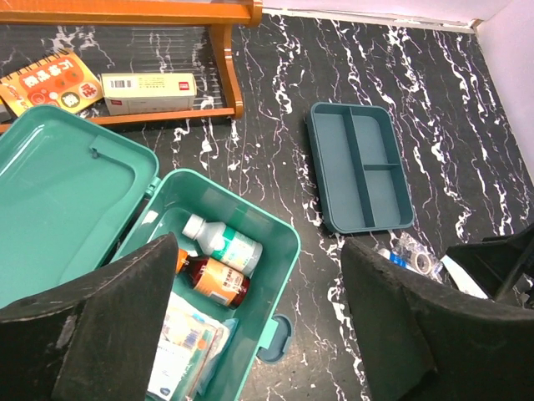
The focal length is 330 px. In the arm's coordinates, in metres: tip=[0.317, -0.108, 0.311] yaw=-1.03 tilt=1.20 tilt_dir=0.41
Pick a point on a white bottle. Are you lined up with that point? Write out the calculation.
White bottle: pixel (227, 246)
Where the gripper would land if lowered vertically: (186, 282)
Error right in the image ~ 0.043 m
Error up in the image ~ 0.045 m
Image right, in the arm's axes = (cos(yaw), sin(yaw)) = (cos(-1.03), sin(-1.03)) = (0.515, -0.857)
Image up, in the arm's axes = (-sin(yaw), cos(yaw)) = (0.857, 0.515)
Move = error right * image right + error up * image up = 0.043 * (0.515, -0.857) + 0.045 * (0.857, 0.515) = (0.061, -0.014) m
Goal = tip + move = (0.317, -0.108) + (0.061, -0.014) = (0.378, -0.122) m
Distance to move = sqrt(0.061**2 + (-0.014)**2) = 0.063 m
Lined up (within 0.02 m)? 0.063 >= 0.02, so no
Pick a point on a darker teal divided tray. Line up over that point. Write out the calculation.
Darker teal divided tray: pixel (364, 194)
Where the gripper would land if lowered vertically: (186, 282)
Error right in the image ~ 0.269 m
Error up in the image ~ 0.147 m
Image right, in the arm's axes = (cos(yaw), sin(yaw)) = (cos(-1.03), sin(-1.03)) = (0.515, -0.857)
Image up, in the arm's axes = (-sin(yaw), cos(yaw)) = (0.857, 0.515)
Move = error right * image right + error up * image up = 0.269 * (0.515, -0.857) + 0.147 * (0.857, 0.515) = (0.265, -0.155) m
Goal = tip + move = (0.317, -0.108) + (0.265, -0.155) = (0.582, -0.263) m
Distance to move = sqrt(0.265**2 + (-0.155)**2) = 0.307 m
Lined up before the move (within 0.02 m)? 0.307 >= 0.02, so no
